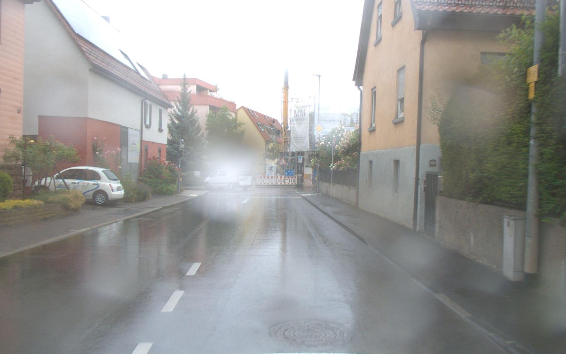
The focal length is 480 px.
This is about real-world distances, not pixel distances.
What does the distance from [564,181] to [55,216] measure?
13578 mm

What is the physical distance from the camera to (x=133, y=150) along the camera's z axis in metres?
29.4

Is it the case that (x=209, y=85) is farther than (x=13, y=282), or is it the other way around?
(x=209, y=85)

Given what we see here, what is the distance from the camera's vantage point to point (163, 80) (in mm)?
64057

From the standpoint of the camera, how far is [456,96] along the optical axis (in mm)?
9353

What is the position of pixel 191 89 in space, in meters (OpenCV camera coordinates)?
(-12.08, -10.96, 63.32)

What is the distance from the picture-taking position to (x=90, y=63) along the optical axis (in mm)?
22417

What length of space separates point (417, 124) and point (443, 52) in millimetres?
1765

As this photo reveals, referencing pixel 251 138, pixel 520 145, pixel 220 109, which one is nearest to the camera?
pixel 520 145

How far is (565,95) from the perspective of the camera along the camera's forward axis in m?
5.74

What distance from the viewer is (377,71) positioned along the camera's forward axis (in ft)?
55.4

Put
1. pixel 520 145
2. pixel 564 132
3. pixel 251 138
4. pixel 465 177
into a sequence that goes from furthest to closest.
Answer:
pixel 251 138, pixel 465 177, pixel 520 145, pixel 564 132

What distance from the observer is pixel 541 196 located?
245 inches

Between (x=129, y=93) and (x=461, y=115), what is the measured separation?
77.0 feet

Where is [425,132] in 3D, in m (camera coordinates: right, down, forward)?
(3.42, -1.01, 11.55)

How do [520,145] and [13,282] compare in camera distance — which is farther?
[13,282]

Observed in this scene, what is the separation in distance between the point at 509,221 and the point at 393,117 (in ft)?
26.6

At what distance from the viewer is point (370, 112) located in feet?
58.9

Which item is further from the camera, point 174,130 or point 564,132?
point 174,130

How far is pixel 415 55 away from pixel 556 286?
25.6ft

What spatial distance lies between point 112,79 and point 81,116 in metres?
3.68

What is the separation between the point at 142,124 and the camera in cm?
3114

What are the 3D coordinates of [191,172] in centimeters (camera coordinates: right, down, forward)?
(-1010, -46, 5317)
